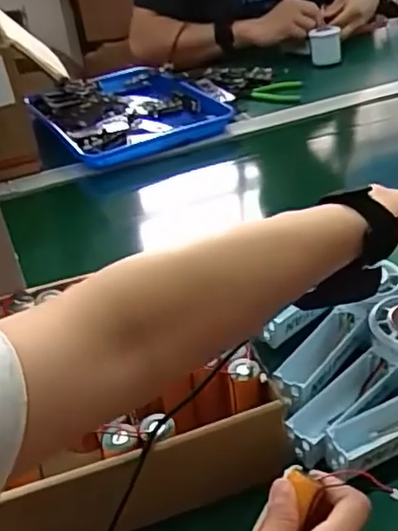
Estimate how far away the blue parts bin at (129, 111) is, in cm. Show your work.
Edges: (25, 98), (233, 115)
Actual span: about 32.7 cm
Span in the image = sqrt((233 - 25)^2 + (115 - 98)^2) = 209 px
Focal length: about 610 px
Distance from the camera = focal length * actual span / span in the image = 610 * 32.7 / 209 = 95.4 cm
